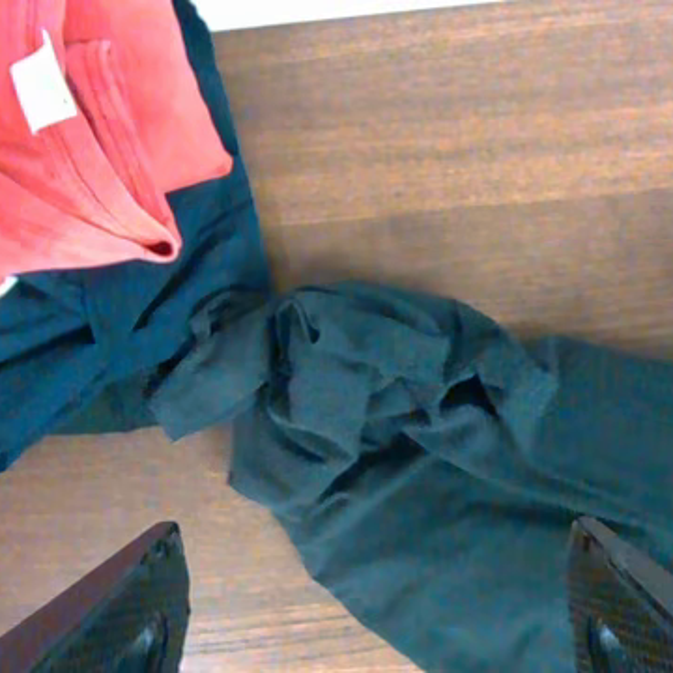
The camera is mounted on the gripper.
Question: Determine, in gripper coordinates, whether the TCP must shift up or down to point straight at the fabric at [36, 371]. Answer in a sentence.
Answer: It's down in the gripper's frame.

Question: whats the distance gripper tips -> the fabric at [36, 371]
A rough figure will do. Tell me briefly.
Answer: My estimate: 305 millimetres.

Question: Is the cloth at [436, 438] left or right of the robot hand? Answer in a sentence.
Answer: For the cloth at [436, 438], it's right.

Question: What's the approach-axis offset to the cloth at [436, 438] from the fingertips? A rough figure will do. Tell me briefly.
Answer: 232 millimetres forward.

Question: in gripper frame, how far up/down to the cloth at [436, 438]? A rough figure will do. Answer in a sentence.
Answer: It's 144 millimetres down.

